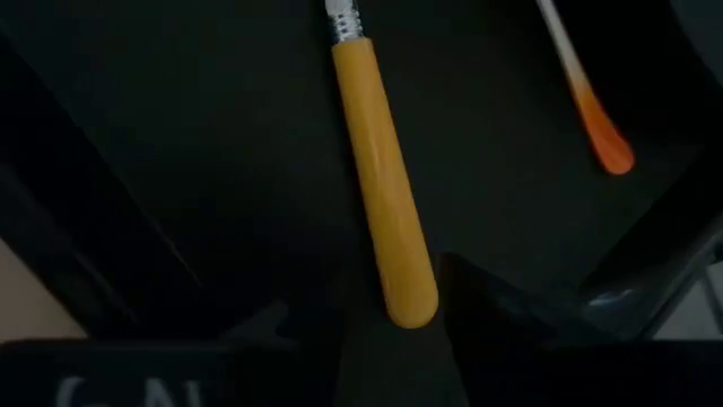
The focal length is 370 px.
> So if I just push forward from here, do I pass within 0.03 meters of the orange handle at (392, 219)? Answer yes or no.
Yes
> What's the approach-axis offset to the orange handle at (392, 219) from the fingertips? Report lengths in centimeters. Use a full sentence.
The along-axis distance from the fingertips to the orange handle at (392, 219) works out to 1.2 centimeters.
